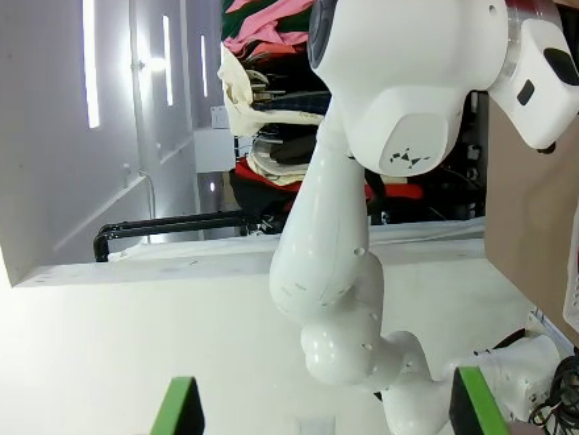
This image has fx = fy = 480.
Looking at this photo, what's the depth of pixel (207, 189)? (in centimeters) 589.3 cm
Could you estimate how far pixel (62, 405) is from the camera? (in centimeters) 189.8 cm
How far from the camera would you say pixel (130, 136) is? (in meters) 3.663 m
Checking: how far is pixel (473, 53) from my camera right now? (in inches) 11.8 in
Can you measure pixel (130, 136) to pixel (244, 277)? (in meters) 2.371 m
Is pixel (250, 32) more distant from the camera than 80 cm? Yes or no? yes
